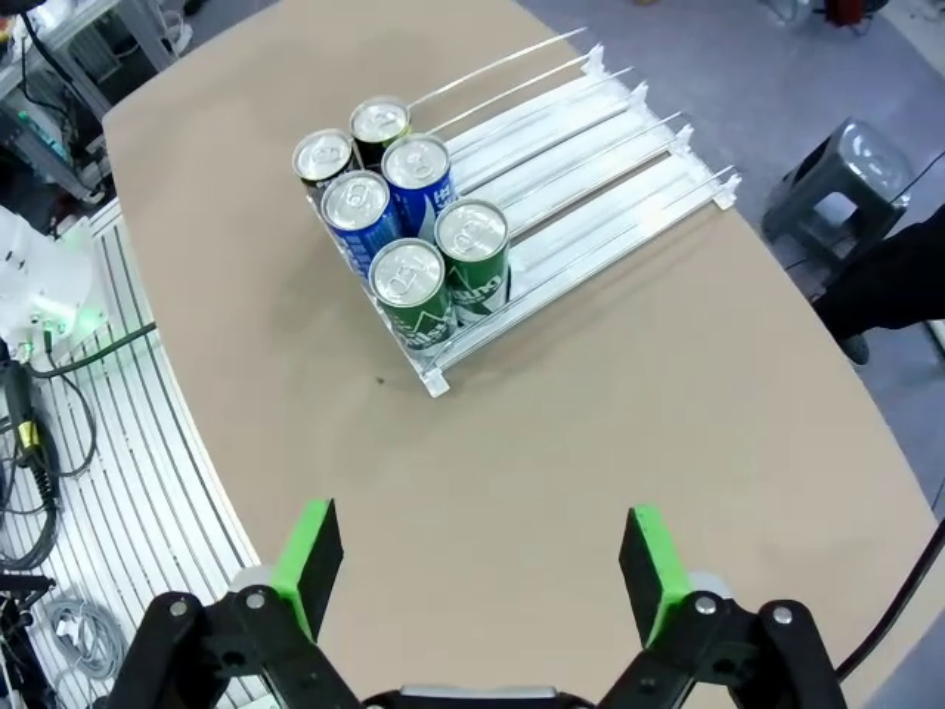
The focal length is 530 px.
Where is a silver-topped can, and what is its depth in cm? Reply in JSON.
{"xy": [408, 269], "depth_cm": 35.7}
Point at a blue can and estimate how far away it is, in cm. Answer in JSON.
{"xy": [415, 166], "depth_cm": 37.8}
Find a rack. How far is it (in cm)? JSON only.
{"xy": [585, 144], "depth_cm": 53.1}
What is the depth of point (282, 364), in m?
0.49
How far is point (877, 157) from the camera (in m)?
1.05
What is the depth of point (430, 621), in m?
0.43
